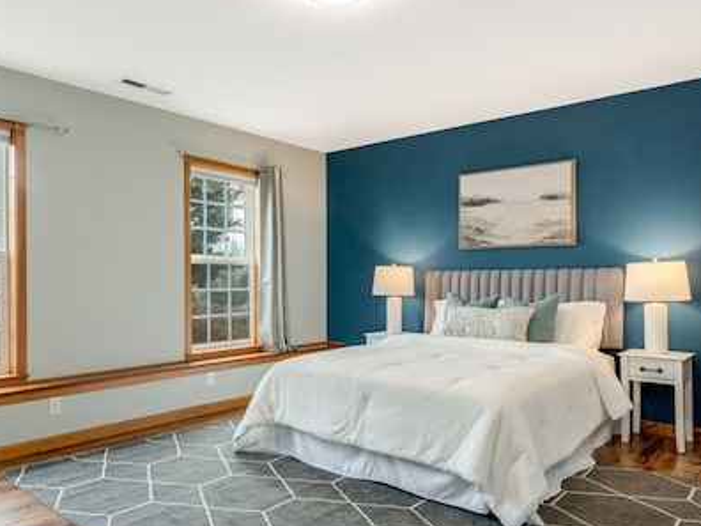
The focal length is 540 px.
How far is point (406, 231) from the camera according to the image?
220 inches

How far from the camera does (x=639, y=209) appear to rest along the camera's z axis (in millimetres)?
4251

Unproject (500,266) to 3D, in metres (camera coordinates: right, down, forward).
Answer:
(1.34, 0.04, 4.94)

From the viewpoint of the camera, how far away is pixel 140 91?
13.6 ft

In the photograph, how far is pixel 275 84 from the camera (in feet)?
13.1

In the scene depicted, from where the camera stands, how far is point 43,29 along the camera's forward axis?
3097mm

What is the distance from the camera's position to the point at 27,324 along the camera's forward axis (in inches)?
144

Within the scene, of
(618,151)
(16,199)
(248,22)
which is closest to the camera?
(248,22)

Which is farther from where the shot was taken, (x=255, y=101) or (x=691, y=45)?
(x=255, y=101)

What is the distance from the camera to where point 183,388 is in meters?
4.43

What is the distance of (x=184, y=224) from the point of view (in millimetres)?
4728

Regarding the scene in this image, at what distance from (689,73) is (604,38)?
1.06m

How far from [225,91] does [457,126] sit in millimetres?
2238

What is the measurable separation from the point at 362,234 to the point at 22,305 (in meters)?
3.35

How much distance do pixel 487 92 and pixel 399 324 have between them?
7.29 ft

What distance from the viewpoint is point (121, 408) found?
4010 millimetres

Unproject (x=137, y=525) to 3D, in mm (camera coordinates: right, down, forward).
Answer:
(-1010, 1238, 2455)

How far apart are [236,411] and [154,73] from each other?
2.79 m

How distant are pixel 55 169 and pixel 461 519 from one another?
3539mm

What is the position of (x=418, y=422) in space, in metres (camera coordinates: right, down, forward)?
(0.35, 0.82, 2.75)

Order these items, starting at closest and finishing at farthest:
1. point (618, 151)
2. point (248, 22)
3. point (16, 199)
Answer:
point (248, 22) → point (16, 199) → point (618, 151)

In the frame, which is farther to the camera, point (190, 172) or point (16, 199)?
point (190, 172)

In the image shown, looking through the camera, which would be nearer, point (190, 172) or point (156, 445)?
point (156, 445)
